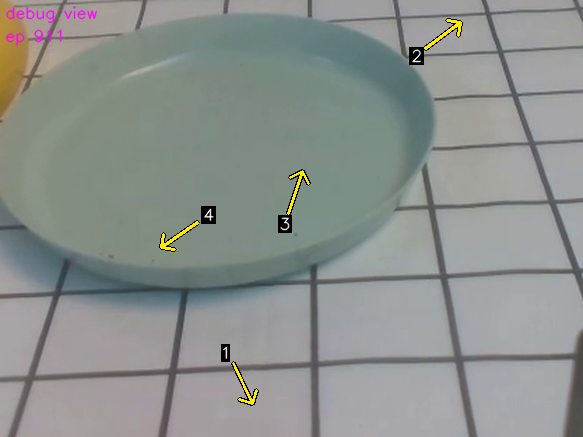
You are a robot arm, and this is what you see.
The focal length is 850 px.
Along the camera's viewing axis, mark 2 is 498 millimeters out.
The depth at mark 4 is 350 millimeters.
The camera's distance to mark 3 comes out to 385 millimeters.
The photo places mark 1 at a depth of 287 millimeters.
